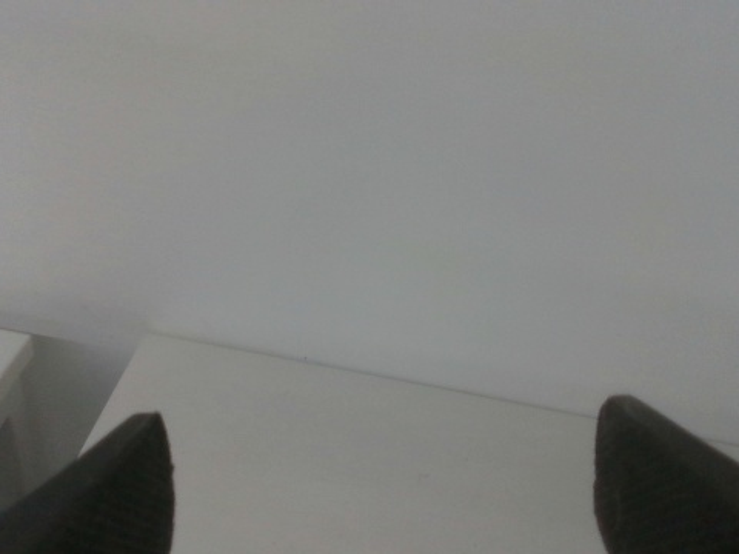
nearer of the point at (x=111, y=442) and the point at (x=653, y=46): The point at (x=111, y=442).
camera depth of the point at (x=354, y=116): 56.8 cm.
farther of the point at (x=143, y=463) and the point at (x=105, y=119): The point at (x=105, y=119).
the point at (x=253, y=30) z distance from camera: 53.6 cm.
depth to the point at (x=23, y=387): 73.3 cm.
